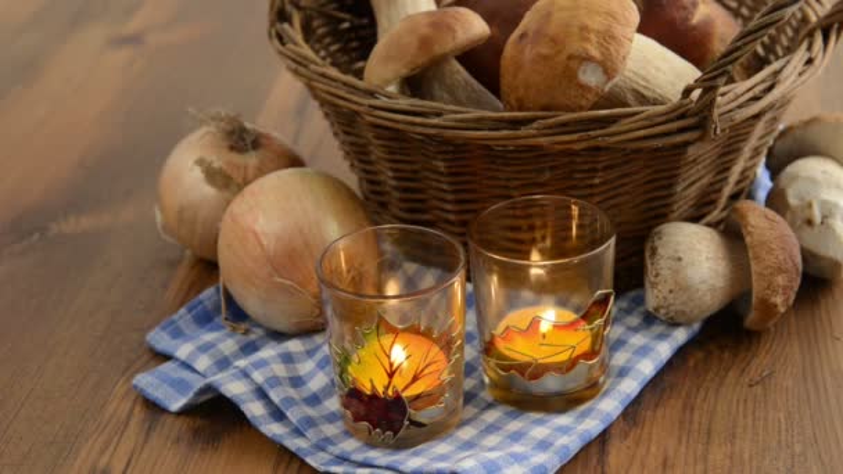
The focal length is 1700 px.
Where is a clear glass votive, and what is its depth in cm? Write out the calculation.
Pixel: (395, 331)
Opposite edges: (390, 226), (404, 445)
Size in the image = √((404 - 390)² + (445 - 226)²) = 219 px
Real size ≈ 8.1 cm
Distance from the camera = focal length · real size / size in the image = 1700 · 8.1 / 219 = 62.9 cm
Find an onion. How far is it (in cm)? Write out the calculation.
Pixel: (284, 244)
Opposite edges: (255, 319), (312, 171)
Size in the image = √((312 - 255)² + (319 - 171)²) = 159 px
Real size ≈ 6.5 cm
Distance from the camera = focal length · real size / size in the image = 1700 · 6.5 / 159 = 69.5 cm
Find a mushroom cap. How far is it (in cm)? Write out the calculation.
Pixel: (423, 43)
Opposite edges: (363, 72), (480, 17)
Size in the image = √((480 - 363)² + (72 - 17)²) = 129 px
Real size ≈ 5.1 cm
Distance from the camera = focal length · real size / size in the image = 1700 · 5.1 / 129 = 67.2 cm
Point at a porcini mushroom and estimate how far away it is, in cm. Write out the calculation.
Pixel: (723, 268)
Opposite edges: (645, 277), (800, 259)
Size in the image = √((800 - 645)² + (277 - 259)²) = 156 px
Real size ≈ 6.2 cm
Distance from the camera = focal length · real size / size in the image = 1700 · 6.2 / 156 = 67.6 cm
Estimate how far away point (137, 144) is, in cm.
87.8
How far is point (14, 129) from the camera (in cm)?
90.6
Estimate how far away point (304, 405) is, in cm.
66.2
